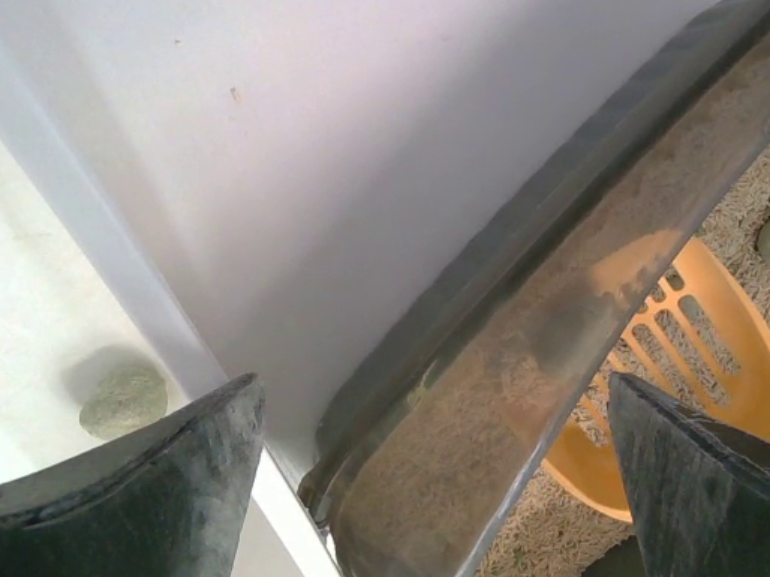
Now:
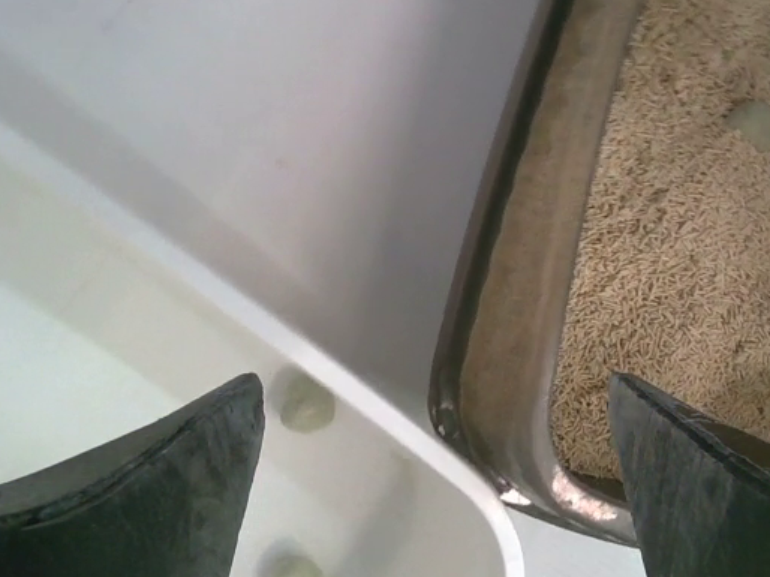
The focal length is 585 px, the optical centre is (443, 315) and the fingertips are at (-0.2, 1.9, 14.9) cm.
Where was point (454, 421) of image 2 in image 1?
[329, 510]
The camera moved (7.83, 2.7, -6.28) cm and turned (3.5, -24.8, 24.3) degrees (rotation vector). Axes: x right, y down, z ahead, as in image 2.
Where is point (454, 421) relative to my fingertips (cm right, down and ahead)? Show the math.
In image 1: (329, 510)
Lens distortion: small
Without the rotation = (329, 510) rotated by (-3.5, 24.8, -24.3) degrees = (685, 535)
Parallax in x = 685 − 454 = 231 px
Pixels from centre = 685 − 443 = 242 px
Depth = (focal length × move right − pixels from centre × move ahead) / parallax = (585 × 7.83 − 242 × (-6.28)) / 231 = (4580.55 − (-1519.76)) / 231 = 6100.31 / 231 = 26.4 cm
Right of the camera = (x − centre x) × depth / focal length = (454 − 443) × 26.4 / 585 = 0.5 cm
Down from the camera = (y − centre y) × depth / focal length = (421 − 315) × 26.4 / 585 = 4.8 cm
Offset = (right, down, depth) − fingertips = (0.5, 4.8, 26.4) − (-0.2, 1.9, 14.9) = (0.7, 2.9, 11.5) cm
Between the fingers? no
